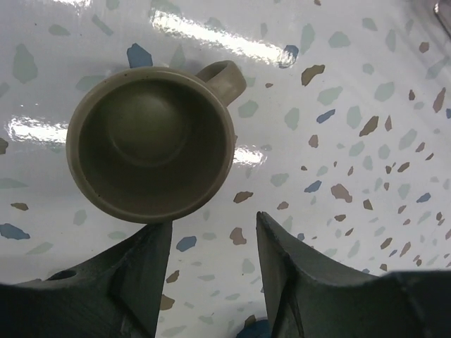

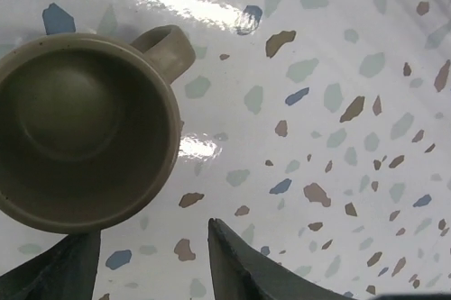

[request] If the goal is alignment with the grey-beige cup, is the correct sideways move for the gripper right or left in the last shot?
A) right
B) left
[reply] B
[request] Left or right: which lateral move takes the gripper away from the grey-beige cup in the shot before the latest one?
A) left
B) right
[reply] B
